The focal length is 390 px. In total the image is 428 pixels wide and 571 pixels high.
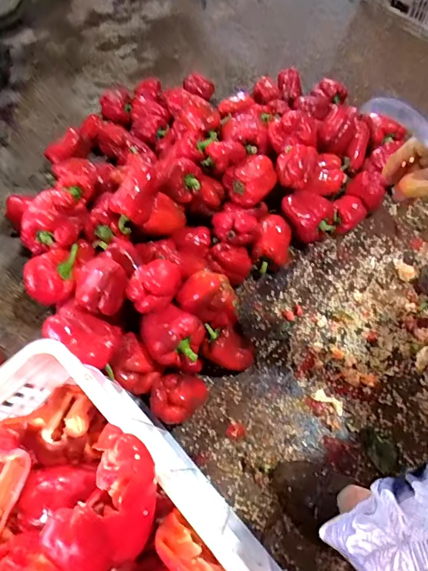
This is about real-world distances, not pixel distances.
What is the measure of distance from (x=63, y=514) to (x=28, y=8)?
1696 mm

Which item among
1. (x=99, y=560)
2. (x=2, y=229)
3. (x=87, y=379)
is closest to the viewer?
(x=99, y=560)

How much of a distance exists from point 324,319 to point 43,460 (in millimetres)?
552

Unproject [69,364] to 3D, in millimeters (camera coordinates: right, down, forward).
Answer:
(-167, 92, 450)

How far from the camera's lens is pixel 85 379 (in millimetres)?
445

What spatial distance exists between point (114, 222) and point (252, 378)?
0.400 metres

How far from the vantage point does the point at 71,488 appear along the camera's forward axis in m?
0.437

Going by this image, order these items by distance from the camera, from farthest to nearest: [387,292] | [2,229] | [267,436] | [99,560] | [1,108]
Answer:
[1,108] > [2,229] > [387,292] > [267,436] > [99,560]

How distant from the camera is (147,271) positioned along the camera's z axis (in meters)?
0.636

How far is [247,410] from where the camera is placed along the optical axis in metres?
0.707

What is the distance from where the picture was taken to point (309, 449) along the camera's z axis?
0.670m

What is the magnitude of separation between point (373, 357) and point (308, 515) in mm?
303

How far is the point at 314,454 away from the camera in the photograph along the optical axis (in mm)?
667

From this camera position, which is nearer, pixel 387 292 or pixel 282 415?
pixel 282 415

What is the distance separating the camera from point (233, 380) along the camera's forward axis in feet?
2.400

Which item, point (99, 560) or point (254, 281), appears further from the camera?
point (254, 281)

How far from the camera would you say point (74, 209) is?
2.373ft

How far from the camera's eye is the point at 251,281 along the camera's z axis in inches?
32.63

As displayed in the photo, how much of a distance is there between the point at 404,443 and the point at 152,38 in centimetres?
143.7

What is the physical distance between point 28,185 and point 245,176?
59.5 centimetres

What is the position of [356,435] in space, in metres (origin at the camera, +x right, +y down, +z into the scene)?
(0.251, 0.263, 0.681)

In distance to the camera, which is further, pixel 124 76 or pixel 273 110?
pixel 124 76

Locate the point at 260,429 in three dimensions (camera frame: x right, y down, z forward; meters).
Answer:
(0.082, 0.257, 0.690)
